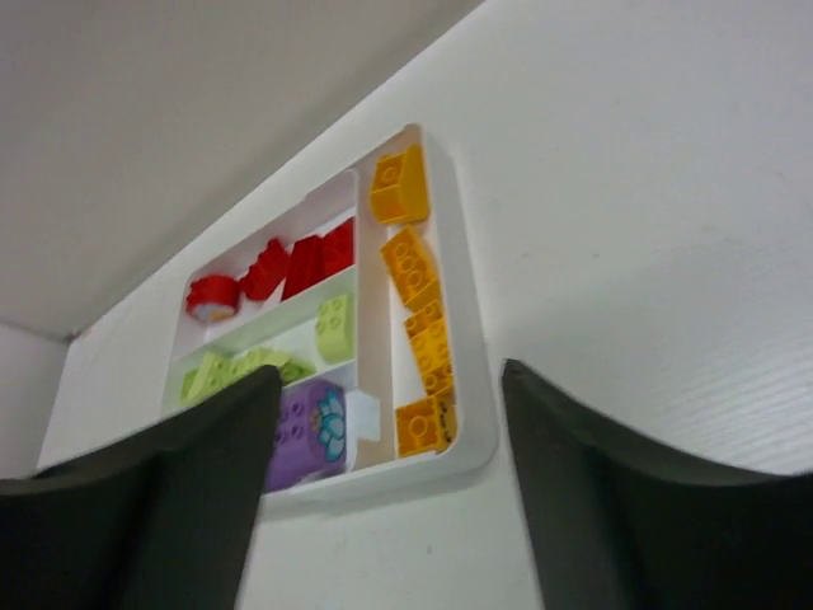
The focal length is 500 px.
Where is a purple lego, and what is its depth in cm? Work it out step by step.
Position in the image: (309, 439)
Edge pixels: (306, 383), (306, 477)
Span in pixels = 477 - 383 = 94 px
True span ≈ 6.5 cm
Depth = focal length * true span / span in pixels = 500 * 6.5 / 94 = 34.6 cm
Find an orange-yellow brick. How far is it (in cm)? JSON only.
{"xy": [408, 261], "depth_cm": 37.3}
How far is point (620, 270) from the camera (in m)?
0.294
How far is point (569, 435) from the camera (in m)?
0.089
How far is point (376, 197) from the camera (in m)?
0.389
